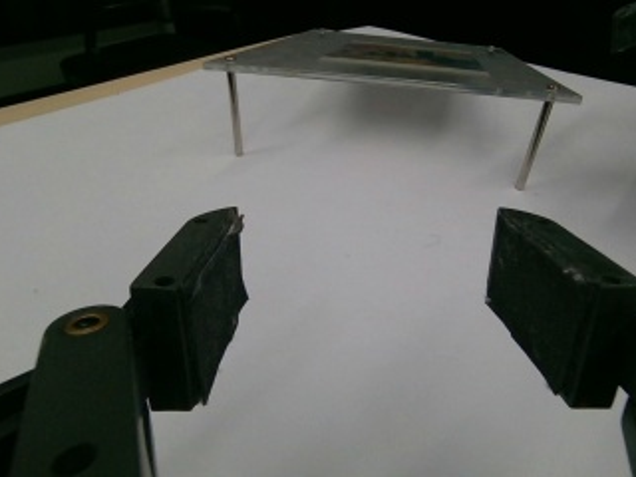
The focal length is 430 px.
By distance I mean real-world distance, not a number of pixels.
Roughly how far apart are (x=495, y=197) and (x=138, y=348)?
0.273 m

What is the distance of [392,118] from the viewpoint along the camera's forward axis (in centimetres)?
39.4

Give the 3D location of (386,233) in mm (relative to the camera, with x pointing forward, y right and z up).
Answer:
(263, 42, 3)

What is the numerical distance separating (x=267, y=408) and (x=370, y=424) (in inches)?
1.65

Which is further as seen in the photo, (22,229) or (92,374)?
(22,229)

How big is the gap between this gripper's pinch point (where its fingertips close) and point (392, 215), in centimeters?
17.0

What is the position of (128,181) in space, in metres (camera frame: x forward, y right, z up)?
(0.310, -0.133, 0.040)

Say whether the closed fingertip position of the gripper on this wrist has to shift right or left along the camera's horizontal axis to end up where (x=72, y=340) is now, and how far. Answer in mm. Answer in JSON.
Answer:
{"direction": "left", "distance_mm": 53}

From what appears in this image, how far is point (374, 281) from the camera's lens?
0.231 metres

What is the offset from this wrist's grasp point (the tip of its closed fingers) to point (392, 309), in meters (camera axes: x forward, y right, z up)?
(0.104, 0.022, -0.033)

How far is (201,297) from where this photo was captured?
7.7 cm

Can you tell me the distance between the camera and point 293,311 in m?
0.216

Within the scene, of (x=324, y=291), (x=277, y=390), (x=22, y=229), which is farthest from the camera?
(x=22, y=229)

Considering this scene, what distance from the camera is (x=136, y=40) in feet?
4.263

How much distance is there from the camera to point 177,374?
75 millimetres

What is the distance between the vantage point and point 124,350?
0.064m

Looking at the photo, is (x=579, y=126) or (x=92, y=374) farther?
(x=579, y=126)

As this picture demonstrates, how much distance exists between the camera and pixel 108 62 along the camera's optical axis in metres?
1.140

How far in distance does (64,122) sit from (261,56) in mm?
192

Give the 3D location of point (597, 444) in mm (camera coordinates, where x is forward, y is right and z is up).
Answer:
(160, 108, -80)

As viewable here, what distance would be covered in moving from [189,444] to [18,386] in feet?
0.374

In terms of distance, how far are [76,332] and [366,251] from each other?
19.3 centimetres

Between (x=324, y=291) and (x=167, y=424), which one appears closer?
(x=167, y=424)

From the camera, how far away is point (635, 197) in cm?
29.1

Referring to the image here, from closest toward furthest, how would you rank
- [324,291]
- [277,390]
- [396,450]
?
[396,450], [277,390], [324,291]

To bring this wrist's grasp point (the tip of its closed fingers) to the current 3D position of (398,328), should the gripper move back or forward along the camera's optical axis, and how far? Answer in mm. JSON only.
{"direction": "forward", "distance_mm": 95}

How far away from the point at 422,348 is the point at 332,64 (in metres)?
0.219
